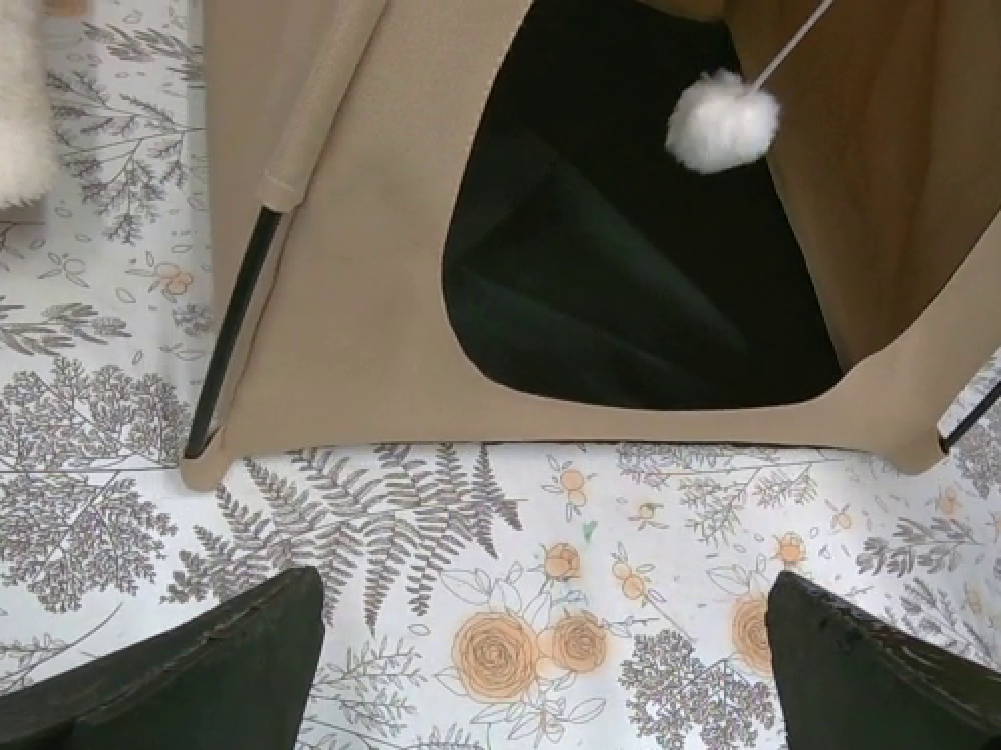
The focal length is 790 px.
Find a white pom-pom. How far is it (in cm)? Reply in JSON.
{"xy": [723, 125], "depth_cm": 31.7}
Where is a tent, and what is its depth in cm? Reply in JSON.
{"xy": [470, 249], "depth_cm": 42.2}
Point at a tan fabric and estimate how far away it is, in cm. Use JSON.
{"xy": [945, 155], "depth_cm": 38.4}
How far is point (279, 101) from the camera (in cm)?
22.3
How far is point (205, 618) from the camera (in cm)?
11.5
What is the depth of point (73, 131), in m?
0.36
